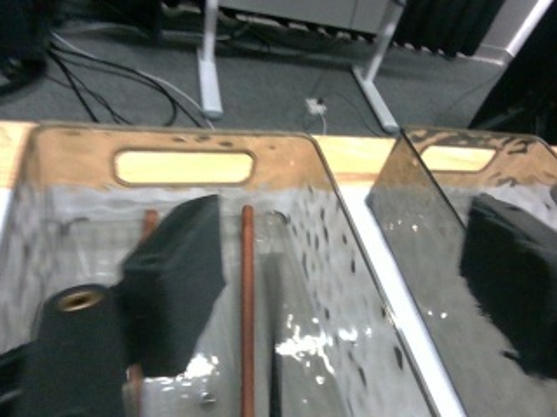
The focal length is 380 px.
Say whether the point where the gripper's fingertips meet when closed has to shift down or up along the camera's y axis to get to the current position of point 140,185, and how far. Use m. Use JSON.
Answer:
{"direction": "up", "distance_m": 0.022}

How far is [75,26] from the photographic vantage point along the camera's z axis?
1.574 meters

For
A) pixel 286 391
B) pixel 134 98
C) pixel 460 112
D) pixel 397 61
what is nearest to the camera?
pixel 286 391

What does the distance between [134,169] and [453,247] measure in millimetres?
223

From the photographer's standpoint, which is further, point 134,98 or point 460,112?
point 460,112

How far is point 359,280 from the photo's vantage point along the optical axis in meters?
0.191

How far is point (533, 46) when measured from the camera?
1.193 meters

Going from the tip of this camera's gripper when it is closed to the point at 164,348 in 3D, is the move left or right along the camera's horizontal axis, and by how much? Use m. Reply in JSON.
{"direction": "left", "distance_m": 0.041}

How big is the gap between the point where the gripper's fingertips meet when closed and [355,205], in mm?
217

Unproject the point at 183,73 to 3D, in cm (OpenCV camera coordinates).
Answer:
(-37.2, -53.5, 152.2)

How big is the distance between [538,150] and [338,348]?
257 millimetres

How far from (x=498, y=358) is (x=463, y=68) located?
2.404 meters

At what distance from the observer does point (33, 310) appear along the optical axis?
0.184 metres

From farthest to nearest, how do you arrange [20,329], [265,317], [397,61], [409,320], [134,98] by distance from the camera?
[397,61] > [134,98] > [409,320] > [265,317] > [20,329]

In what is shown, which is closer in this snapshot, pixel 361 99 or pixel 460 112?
pixel 361 99

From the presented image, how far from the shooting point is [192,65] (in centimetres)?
157.9

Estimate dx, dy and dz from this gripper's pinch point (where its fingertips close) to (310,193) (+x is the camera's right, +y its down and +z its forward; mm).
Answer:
(2, -16, 136)

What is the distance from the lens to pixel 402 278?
0.276 meters

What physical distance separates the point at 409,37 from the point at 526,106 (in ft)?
3.286

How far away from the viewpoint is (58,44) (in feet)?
4.822

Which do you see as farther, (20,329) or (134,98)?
(134,98)

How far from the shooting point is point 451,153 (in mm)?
311

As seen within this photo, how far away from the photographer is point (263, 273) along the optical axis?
25.4 cm

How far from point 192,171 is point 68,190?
83 millimetres

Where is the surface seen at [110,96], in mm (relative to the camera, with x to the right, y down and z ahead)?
(-576, -388, 1342)

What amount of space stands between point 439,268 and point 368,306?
81mm

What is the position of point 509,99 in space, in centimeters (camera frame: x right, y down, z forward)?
(85.6, -40.4, 133.1)
